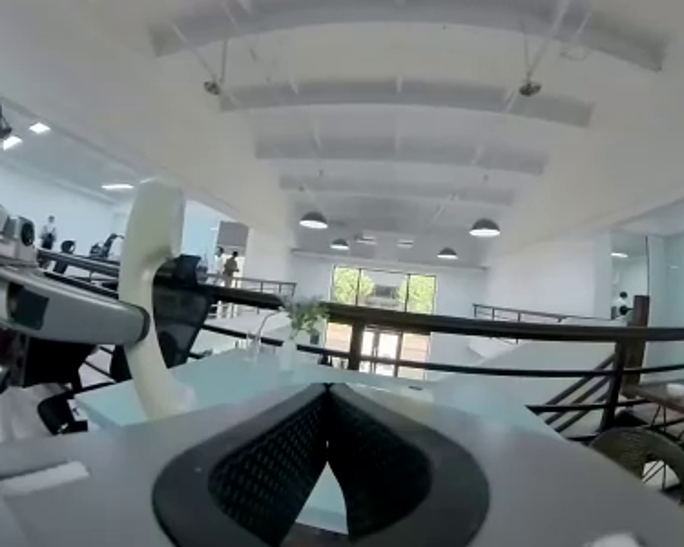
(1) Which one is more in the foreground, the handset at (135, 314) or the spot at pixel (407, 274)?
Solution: The handset at (135, 314).
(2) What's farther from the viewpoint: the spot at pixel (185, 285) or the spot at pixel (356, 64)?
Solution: The spot at pixel (356, 64).
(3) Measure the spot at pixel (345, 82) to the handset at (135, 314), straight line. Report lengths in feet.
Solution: 13.4ft.
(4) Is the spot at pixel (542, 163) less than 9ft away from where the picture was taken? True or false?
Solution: False.
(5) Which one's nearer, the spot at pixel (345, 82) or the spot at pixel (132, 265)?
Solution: The spot at pixel (132, 265).
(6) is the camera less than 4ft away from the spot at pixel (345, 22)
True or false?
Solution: False.
